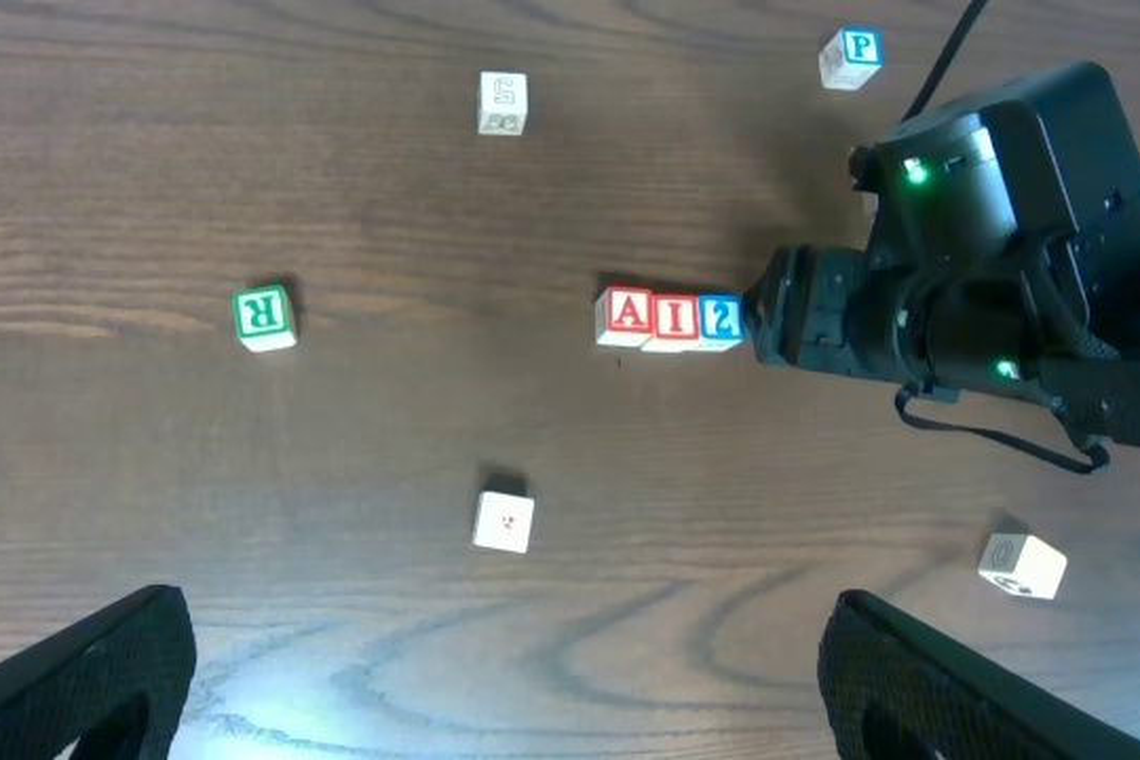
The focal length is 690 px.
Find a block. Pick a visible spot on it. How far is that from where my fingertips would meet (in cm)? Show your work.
Where the fingertips would meet: pixel (494, 623), depth ≈ 9.5 cm
Block: pixel (1024, 562), depth ≈ 43.1 cm
Ahead = object depth − fingertip depth = 43.1 − 9.5 = 33.6 cm
Right of the fingertips ≈ 33.3 cm
Down from the fingertips ≈ 8.2 cm
Distance = √(ahead² + right² + down²) = √(33.6² + 33.3² + 8.2²) = 48.0 cm
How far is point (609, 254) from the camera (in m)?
0.47
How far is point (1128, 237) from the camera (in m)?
0.23
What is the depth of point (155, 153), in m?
0.45
